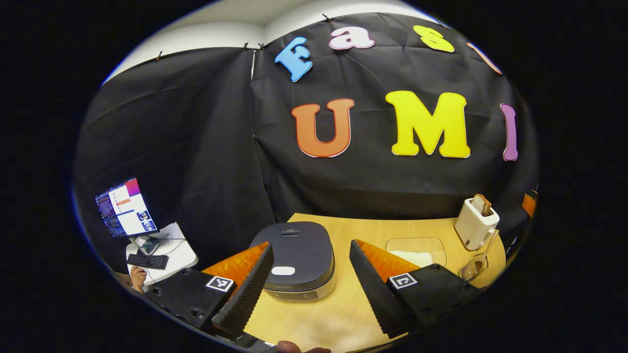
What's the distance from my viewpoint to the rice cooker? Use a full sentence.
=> The picture puts the rice cooker at a depth of 295 millimeters.
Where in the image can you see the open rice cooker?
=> I can't tell, because I don't see any open rice cooker.
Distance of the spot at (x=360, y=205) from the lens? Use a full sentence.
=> Measured from the camera, the spot at (x=360, y=205) is 678 millimeters away.
